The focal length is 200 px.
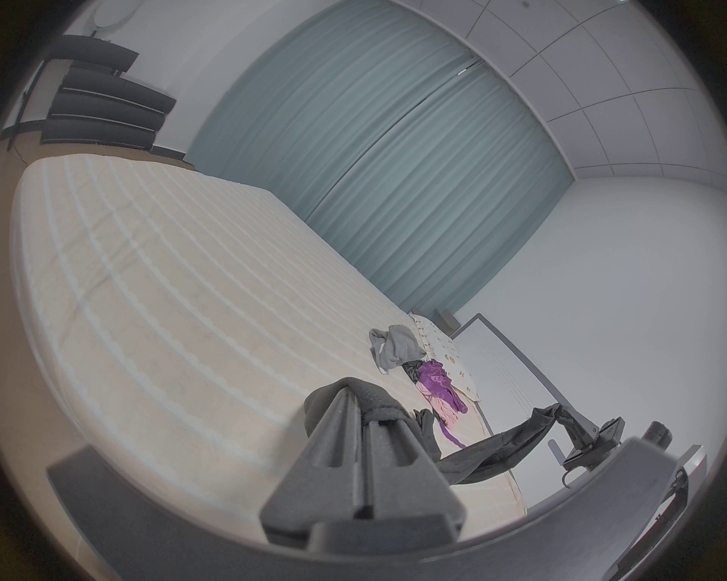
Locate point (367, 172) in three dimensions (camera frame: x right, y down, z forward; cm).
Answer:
(4.0, -99.3, 150.3)

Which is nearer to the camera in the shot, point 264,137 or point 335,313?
point 335,313

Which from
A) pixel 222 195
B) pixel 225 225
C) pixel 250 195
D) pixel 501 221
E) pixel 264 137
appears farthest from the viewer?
pixel 501 221

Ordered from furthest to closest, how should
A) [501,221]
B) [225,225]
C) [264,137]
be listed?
1. [501,221]
2. [264,137]
3. [225,225]

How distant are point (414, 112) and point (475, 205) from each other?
0.994m

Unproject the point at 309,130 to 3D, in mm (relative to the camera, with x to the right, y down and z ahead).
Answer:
(-465, -1394, 1380)

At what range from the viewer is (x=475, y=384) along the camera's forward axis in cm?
113.3

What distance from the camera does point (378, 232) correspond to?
1.674 m

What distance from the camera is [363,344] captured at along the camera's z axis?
0.663 metres

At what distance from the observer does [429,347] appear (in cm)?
118.2

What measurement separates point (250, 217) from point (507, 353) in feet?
5.497

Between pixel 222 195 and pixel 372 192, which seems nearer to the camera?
pixel 222 195

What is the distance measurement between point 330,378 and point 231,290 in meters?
0.303

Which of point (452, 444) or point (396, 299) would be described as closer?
point (452, 444)

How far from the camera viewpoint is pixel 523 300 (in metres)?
1.294

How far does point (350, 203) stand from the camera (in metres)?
1.594

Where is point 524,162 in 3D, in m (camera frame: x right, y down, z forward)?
(1.605, -1.266, 1.373)

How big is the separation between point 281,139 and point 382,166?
0.944 m

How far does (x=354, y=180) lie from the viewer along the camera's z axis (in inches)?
60.14

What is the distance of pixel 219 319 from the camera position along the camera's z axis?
314mm

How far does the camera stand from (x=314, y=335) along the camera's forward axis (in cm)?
50.3

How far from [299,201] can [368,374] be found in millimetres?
1580

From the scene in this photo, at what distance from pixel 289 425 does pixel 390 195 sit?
169.4cm
